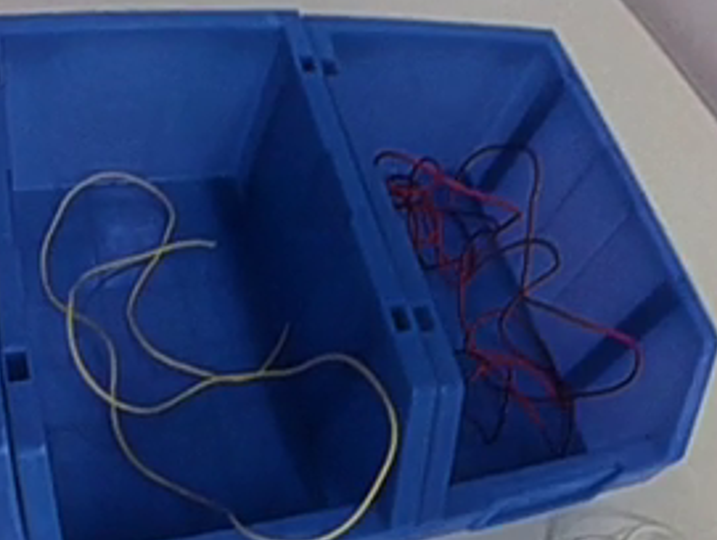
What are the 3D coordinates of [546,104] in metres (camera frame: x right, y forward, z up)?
(0.103, 0.484, 0.092)

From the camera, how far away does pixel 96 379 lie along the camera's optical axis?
40.1 cm

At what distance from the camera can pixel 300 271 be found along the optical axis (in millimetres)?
414

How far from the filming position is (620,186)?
436 millimetres

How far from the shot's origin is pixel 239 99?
44.5 cm

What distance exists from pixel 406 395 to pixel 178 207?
0.653 feet

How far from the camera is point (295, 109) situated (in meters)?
0.41

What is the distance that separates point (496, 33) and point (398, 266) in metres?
0.18

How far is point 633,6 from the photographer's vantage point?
79.1 centimetres

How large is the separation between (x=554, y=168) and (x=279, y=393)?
7.55 inches

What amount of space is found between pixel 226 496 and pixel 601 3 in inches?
21.86

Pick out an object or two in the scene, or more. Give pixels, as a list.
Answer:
- yellow cable (210, 379)

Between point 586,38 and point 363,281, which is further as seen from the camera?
point 586,38

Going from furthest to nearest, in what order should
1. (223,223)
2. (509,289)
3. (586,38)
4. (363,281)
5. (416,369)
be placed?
1. (586,38)
2. (509,289)
3. (223,223)
4. (363,281)
5. (416,369)

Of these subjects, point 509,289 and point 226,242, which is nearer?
point 226,242

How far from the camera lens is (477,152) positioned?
532 millimetres

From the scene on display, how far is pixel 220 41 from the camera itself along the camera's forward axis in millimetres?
408

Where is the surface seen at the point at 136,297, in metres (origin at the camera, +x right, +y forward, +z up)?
(-0.109, 0.432, -0.013)
